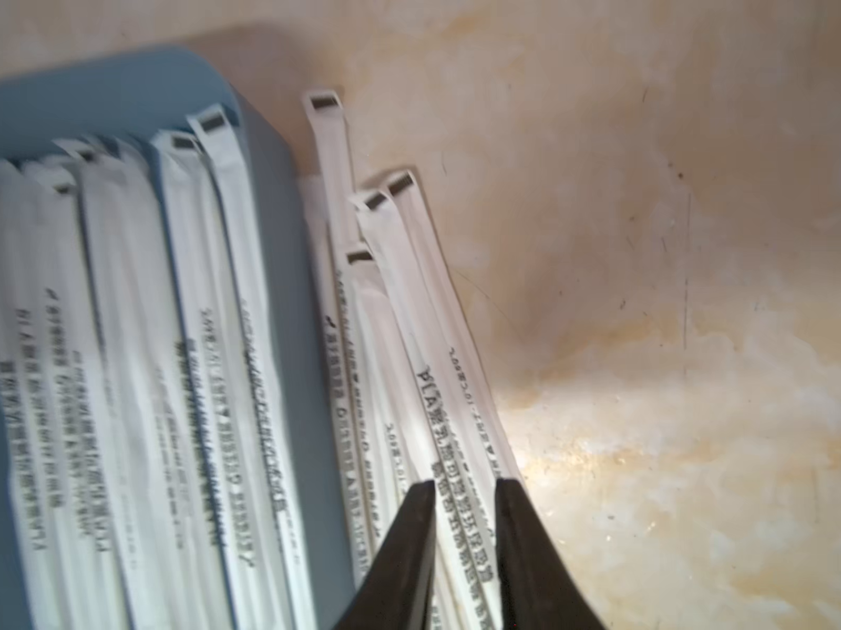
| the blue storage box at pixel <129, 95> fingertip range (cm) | 17.8 |
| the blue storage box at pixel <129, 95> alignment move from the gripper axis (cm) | left by 12.2; up by 9.7 |
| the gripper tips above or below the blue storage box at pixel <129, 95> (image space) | below |
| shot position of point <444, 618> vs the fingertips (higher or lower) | lower |
